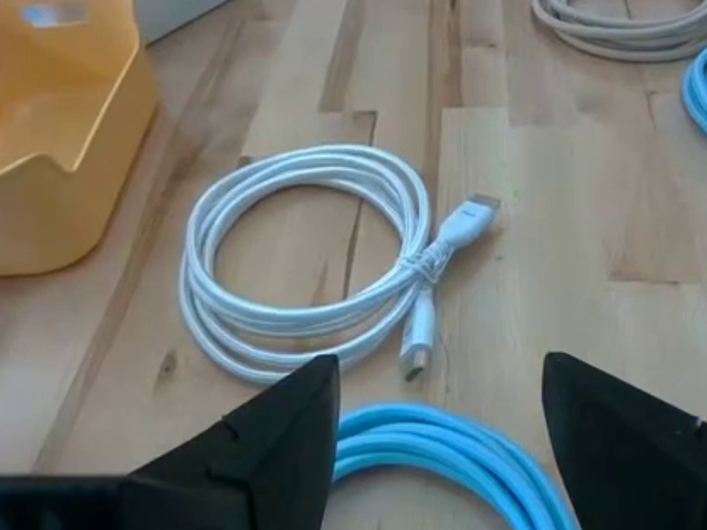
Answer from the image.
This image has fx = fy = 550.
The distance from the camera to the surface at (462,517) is 8.3in.
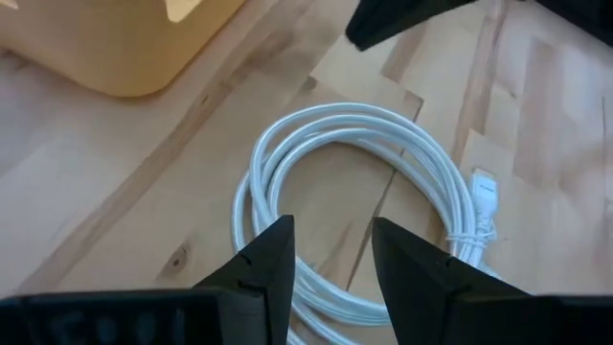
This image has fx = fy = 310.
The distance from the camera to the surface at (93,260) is 5.4in.
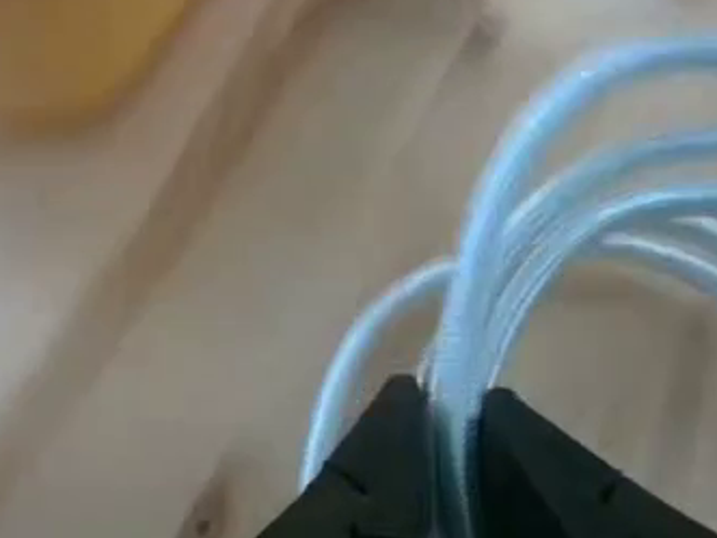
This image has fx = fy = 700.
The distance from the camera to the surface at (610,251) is 5.9in.
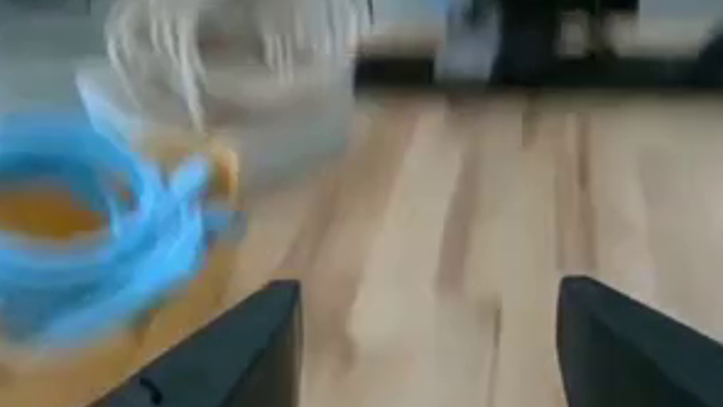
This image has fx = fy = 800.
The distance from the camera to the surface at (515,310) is 18.2in.
